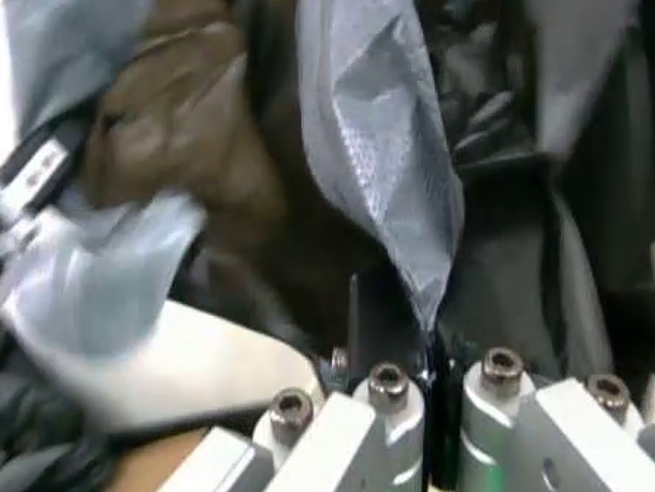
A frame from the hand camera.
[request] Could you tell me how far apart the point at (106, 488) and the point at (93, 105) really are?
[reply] Looks like 62.2 cm.
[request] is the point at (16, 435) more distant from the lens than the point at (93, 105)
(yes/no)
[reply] yes
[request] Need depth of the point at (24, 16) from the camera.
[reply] Maybe 25.6 cm.
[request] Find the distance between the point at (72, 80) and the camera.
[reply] It's 26.1 cm away.
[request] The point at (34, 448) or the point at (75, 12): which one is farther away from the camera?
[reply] The point at (34, 448) is farther.
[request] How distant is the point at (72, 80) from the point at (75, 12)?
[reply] Around 2.6 cm, point to point.
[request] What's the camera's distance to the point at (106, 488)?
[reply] Roughly 74.2 cm.
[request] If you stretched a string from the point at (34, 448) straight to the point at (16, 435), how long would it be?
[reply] About 2.8 cm apart.
